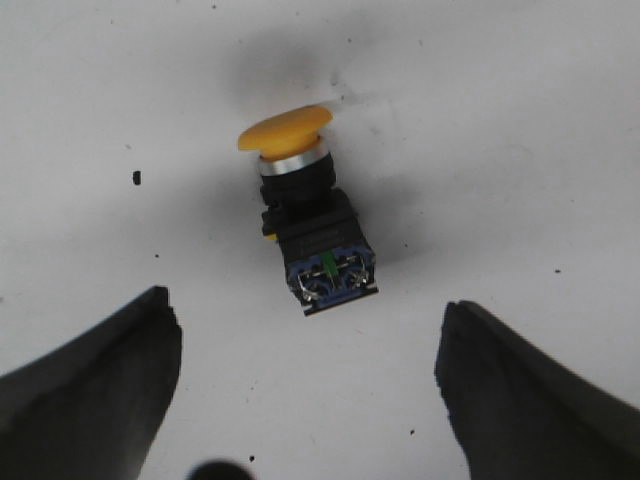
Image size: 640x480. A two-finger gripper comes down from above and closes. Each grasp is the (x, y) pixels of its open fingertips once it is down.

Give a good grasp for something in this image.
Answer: [[237, 229], [371, 187]]

